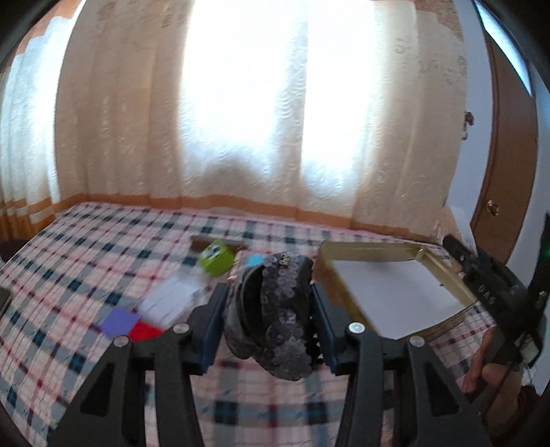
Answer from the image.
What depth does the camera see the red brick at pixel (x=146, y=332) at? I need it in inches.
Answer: roughly 7 inches
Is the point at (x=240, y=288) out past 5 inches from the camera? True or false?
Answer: false
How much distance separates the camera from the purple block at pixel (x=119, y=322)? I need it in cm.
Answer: roughly 17 centimetres
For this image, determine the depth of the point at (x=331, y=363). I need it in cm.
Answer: roughly 7 centimetres
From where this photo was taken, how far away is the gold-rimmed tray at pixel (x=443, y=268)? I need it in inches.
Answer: roughly 13 inches
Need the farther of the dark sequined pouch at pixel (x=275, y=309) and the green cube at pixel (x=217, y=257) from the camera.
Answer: the green cube
